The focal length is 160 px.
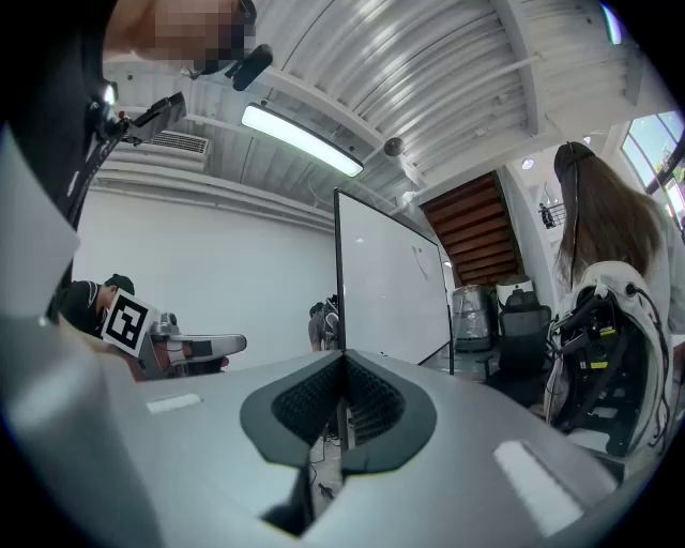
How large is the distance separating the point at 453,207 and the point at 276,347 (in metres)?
3.309

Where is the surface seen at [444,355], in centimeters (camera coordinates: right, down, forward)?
(168.7, 141.3, 228.5)

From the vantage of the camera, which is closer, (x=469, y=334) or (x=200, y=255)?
(x=200, y=255)

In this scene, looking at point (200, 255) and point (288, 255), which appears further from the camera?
point (288, 255)

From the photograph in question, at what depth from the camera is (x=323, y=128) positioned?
1.325 metres

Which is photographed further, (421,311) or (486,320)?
(486,320)

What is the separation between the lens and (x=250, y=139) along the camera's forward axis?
129.9 centimetres

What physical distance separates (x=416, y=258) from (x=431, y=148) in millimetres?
1518

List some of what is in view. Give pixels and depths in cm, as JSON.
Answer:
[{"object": "whiteboard", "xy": [391, 288], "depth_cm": 79.2}]

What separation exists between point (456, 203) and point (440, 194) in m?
0.423

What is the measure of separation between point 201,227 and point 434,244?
2722 mm

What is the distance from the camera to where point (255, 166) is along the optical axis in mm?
1672

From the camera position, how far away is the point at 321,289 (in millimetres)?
2613

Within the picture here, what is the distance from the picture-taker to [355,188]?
2.268m

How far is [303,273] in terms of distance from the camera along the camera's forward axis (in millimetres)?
2478

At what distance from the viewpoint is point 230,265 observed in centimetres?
183.0

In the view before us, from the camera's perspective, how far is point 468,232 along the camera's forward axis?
90.34 inches

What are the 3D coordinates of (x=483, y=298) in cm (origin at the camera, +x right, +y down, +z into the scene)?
(219.6, 41.3, 207.8)
